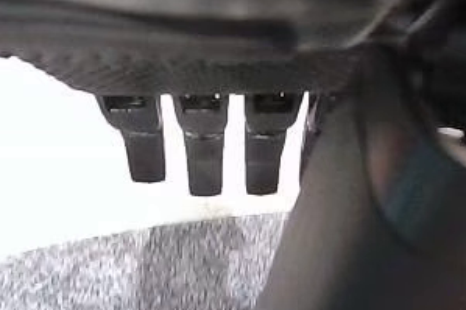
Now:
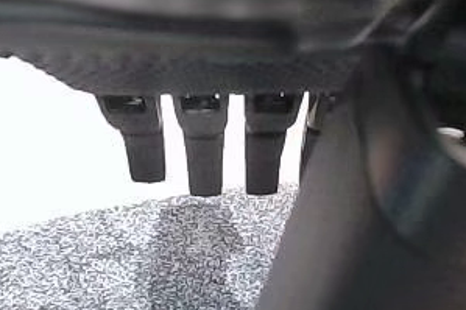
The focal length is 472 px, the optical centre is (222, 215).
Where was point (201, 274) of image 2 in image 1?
[185, 308]
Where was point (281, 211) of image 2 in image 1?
[269, 240]
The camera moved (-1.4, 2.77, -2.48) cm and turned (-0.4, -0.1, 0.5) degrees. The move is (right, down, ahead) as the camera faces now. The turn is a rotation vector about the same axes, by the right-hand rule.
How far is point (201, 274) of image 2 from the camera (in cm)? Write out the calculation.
In image 1: (185, 308)
Lens distortion: small
Without the rotation = (185, 308) rotated by (0.4, 0.1, -0.5) degrees = (187, 305)
Parallax in y = 305 - 274 = 31 px
Pixels from centre = 305 - 215 = 90 px
Depth = (focal length × move down - pixels from centre × move ahead) / parallax = (472 × 2.77 - 90 × (-2.48)) / 31 = (1307.44 - (-223.2)) / 31 = 1530.64 / 31 = 49.4 cm
